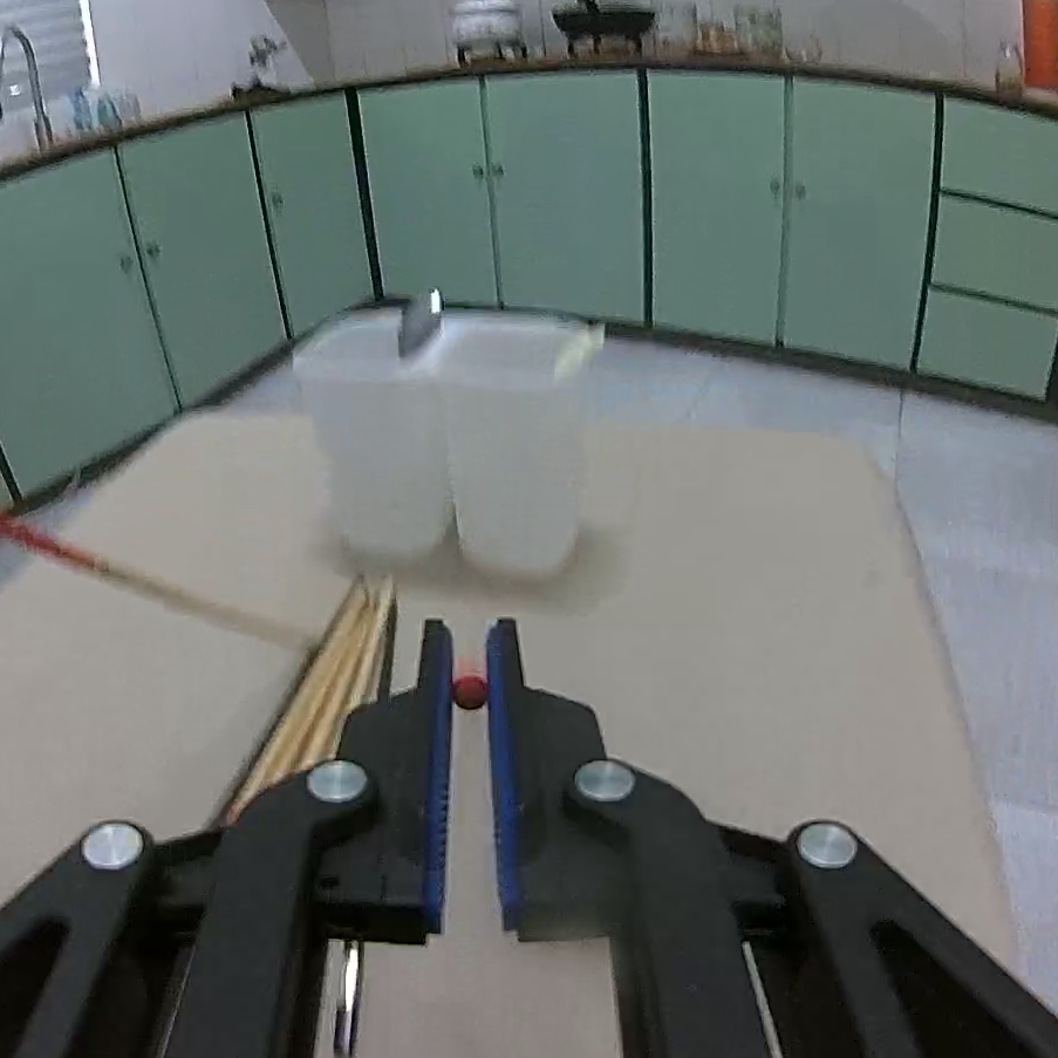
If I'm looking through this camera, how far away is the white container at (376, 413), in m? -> 0.367
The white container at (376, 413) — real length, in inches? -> 5.7
